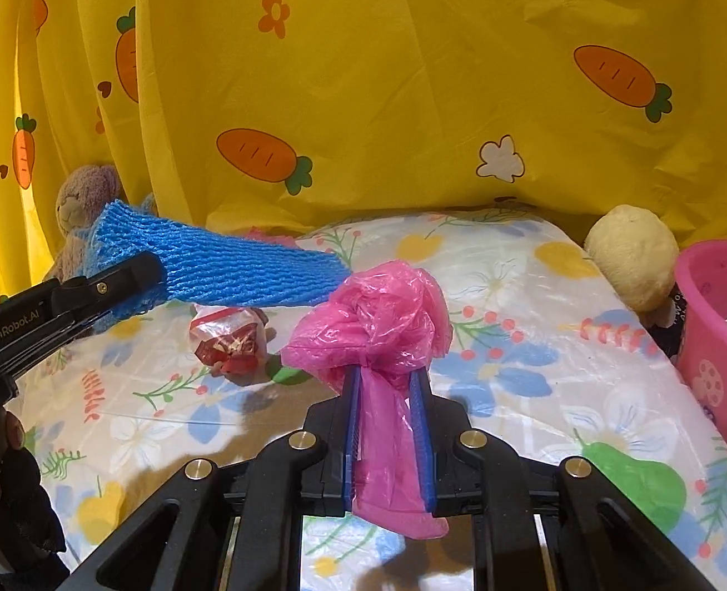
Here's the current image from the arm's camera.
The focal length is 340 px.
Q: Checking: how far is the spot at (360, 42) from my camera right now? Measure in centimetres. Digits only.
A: 31.2
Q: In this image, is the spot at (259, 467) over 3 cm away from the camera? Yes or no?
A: Yes
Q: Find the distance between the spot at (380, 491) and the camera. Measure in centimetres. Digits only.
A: 8.3
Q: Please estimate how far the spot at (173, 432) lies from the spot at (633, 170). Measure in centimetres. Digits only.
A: 67.4
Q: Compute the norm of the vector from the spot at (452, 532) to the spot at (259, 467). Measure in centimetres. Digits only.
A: 14.5
